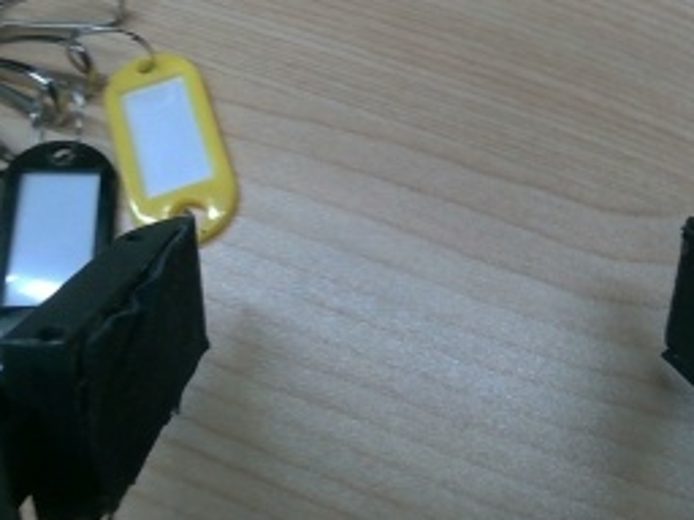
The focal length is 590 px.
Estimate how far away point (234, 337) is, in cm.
11.0
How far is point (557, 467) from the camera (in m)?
0.100
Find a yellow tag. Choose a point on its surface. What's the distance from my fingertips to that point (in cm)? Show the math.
Where the fingertips would meet: pixel (430, 253), depth ≈ 11.2 cm
Yellow tag: pixel (174, 169), depth ≈ 12.3 cm
Forward = object depth − fingertip depth = 12.3 − 11.2 = 1.1 cm
Right of the fingertips ≈ -5.2 cm
Down from the fingertips ≈ -1.7 cm
Straight-line distance = √(forward² + right² + down²) = √(1.1² + (-5.2)² + (-1.7)²) = 5.6 cm
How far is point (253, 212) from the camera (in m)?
0.120
